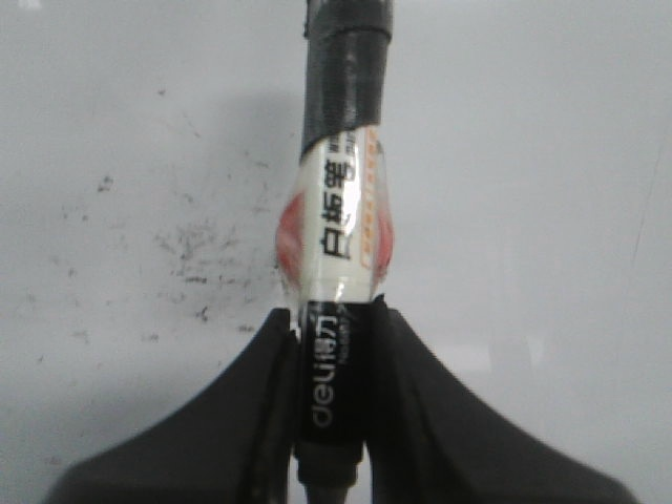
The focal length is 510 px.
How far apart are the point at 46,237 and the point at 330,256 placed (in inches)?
5.55

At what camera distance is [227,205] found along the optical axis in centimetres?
20.3

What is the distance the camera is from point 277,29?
179 mm

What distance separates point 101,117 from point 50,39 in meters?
0.029

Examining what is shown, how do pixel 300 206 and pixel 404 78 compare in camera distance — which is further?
pixel 404 78

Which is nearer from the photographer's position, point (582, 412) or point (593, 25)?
point (593, 25)

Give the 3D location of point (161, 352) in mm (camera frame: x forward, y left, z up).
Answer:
(225, 77, -54)

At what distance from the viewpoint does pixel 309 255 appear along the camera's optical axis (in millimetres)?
116

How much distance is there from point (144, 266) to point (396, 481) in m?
0.156

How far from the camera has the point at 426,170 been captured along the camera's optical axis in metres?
0.205

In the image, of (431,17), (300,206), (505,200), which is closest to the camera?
(300,206)

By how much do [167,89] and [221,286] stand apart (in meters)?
0.081

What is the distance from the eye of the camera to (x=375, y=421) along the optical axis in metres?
0.105

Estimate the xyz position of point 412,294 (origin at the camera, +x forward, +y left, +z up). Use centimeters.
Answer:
(22.6, -3.3, -2.9)

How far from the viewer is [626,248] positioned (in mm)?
227

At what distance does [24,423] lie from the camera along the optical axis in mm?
232

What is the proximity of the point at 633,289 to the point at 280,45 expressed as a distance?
187 millimetres

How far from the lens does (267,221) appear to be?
8.14 inches

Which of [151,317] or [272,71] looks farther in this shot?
[151,317]

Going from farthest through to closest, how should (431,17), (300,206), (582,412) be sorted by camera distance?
(582,412) → (431,17) → (300,206)

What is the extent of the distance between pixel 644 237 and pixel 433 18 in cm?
13.4

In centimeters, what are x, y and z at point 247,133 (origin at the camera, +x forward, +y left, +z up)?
(19.2, 3.3, 3.5)

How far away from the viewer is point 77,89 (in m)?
0.181
